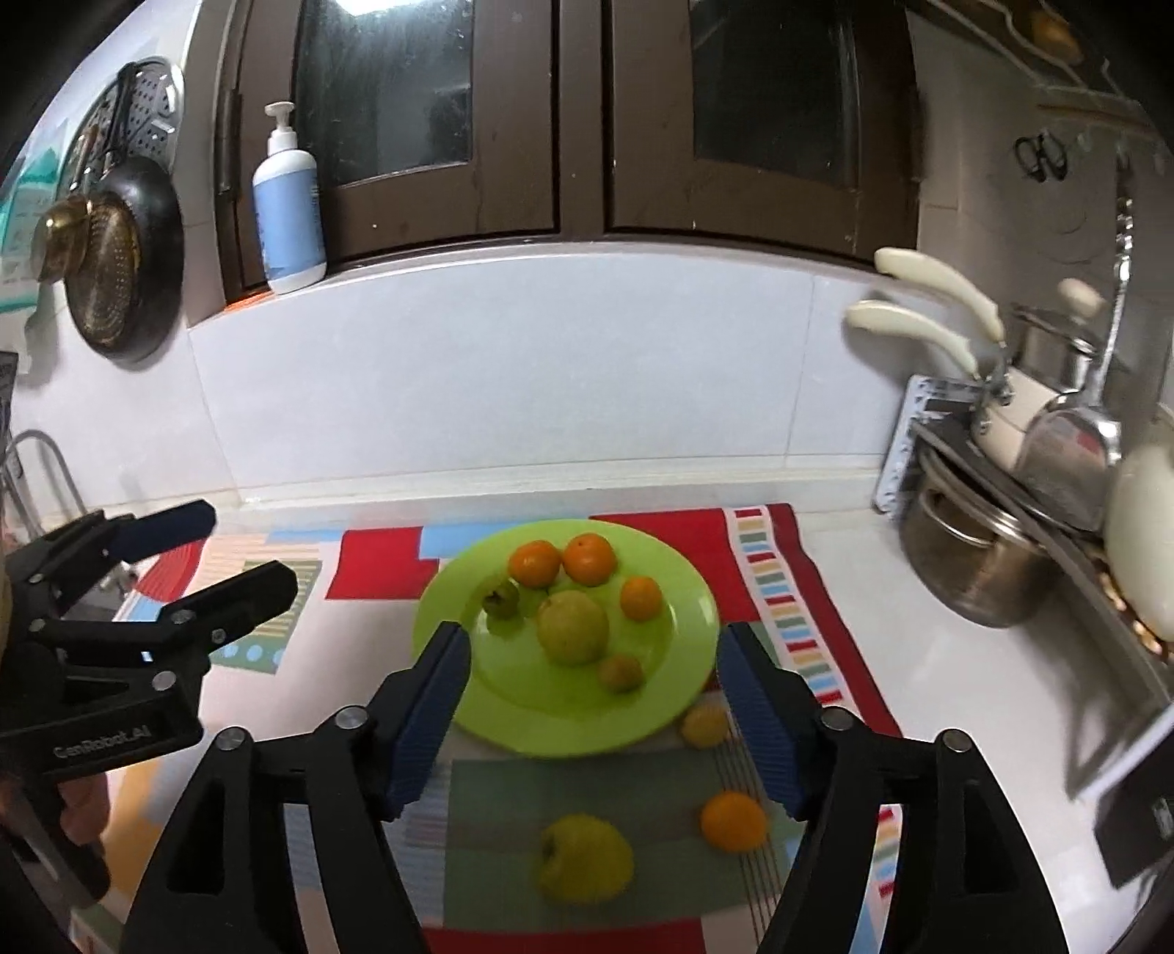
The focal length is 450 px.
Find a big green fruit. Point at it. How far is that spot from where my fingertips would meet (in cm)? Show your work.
Where the fingertips would meet: at (597, 629), depth ≈ 12.9 cm
Big green fruit: at (573, 628), depth ≈ 27.6 cm
Ahead = object depth - fingertip depth = 27.6 - 12.9 = 14.7 cm
Right of the fingertips ≈ -1.4 cm
Down from the fingertips ≈ 4.1 cm
Total distance = sqrt(ahead^2 + right^2 + down^2) = sqrt(14.7^2 + (-1.4)^2 + 4.1^2) = 15.3 cm
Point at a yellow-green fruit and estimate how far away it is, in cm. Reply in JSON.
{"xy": [584, 859], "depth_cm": 15.6}
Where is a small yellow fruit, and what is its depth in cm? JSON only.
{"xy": [706, 723], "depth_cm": 23.9}
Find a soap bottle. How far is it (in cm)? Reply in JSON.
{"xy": [288, 213], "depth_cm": 25.5}
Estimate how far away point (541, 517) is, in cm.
41.9
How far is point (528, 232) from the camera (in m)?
0.35
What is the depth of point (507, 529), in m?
0.39
